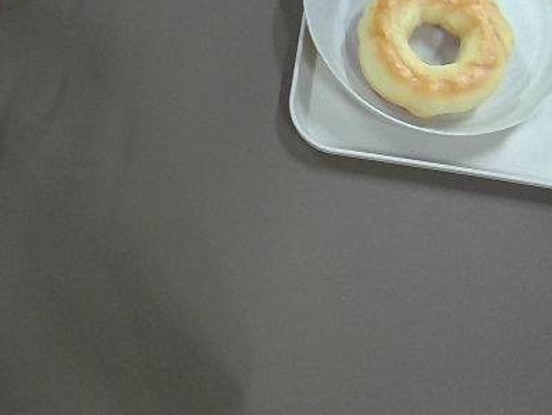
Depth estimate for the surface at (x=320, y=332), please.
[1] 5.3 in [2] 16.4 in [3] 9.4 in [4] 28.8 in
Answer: 2
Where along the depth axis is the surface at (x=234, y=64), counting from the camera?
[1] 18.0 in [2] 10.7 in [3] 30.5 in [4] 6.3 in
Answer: 1
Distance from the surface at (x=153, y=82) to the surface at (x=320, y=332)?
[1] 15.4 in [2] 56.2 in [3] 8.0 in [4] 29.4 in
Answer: 3
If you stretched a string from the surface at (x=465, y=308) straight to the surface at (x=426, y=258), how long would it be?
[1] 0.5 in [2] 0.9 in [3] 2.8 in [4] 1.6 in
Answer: 4
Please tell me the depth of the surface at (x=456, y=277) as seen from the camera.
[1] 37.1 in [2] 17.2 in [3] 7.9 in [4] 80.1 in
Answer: 2
